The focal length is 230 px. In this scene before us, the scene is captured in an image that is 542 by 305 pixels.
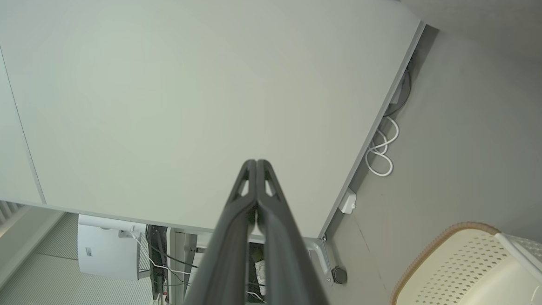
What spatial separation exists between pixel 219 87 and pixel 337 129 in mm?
407

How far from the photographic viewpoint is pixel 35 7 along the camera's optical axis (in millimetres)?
522

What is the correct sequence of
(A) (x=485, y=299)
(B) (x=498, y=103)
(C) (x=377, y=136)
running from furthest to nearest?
1. (C) (x=377, y=136)
2. (B) (x=498, y=103)
3. (A) (x=485, y=299)

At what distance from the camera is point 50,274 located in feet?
7.146

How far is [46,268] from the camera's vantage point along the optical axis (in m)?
2.218

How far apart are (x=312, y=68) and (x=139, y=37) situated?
486mm

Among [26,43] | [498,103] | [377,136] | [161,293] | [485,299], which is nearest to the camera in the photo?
[485,299]

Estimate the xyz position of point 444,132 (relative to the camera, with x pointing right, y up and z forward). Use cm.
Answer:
(44.6, 5.0, 59.7)

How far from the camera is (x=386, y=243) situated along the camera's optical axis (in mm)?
729

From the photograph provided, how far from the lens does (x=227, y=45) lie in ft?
2.035

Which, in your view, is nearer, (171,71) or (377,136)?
(171,71)

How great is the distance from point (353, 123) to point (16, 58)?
1031mm

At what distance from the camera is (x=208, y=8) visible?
1.879ft

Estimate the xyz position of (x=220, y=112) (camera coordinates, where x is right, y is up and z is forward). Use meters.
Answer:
(-0.162, 0.125, 0.715)

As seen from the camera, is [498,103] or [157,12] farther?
[157,12]

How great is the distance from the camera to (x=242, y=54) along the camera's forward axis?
25.03 inches

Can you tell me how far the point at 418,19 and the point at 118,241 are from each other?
144.9 cm

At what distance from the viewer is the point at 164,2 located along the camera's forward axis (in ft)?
1.823

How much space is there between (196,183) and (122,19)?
1.831 feet

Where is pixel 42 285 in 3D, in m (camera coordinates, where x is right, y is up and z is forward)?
(-2.356, -1.375, 2.072)

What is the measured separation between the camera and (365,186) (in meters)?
0.895

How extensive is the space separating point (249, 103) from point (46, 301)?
9.957 ft
